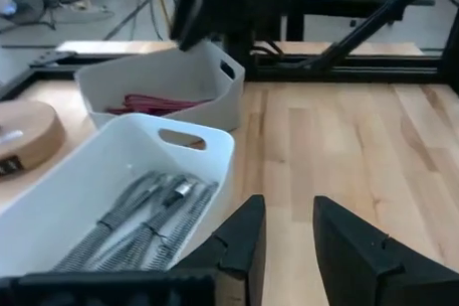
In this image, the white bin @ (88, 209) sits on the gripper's left.
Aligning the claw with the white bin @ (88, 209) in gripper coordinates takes 18.1 centimeters to the left and 10.6 centimeters down.
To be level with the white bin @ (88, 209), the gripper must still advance 18.2 centimeters.
